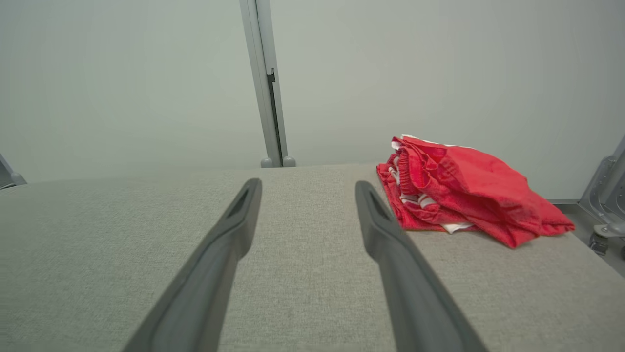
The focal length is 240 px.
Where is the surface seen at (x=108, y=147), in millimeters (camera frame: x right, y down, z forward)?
(-655, -82, 759)

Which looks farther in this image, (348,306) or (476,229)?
(476,229)

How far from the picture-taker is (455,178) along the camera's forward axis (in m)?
0.260

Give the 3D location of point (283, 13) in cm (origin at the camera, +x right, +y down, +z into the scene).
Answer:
(-6.4, -37.5, 56.0)

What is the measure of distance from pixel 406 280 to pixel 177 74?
0.750m

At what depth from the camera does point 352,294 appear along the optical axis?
218 mm

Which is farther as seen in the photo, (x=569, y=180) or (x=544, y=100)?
(x=569, y=180)

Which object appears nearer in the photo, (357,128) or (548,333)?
(548,333)

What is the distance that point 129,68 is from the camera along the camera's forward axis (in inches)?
25.00

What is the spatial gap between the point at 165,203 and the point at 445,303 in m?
0.395

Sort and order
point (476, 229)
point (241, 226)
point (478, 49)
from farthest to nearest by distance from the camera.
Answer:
1. point (478, 49)
2. point (476, 229)
3. point (241, 226)

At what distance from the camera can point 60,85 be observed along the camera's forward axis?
26.12 inches

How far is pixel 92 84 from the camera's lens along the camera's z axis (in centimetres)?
66.0

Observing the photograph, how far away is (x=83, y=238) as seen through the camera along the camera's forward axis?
0.301 m

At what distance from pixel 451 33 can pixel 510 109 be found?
0.277 m

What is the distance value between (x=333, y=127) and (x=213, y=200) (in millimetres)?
432

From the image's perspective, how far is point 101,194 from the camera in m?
0.412

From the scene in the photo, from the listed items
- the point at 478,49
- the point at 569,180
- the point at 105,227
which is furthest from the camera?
the point at 569,180

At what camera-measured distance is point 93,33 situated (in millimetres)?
592

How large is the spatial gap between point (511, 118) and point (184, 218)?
827 millimetres

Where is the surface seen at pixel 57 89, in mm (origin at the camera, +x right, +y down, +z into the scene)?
(-748, -245, 671)

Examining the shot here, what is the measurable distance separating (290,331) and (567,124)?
909 mm

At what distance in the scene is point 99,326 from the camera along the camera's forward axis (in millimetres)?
203
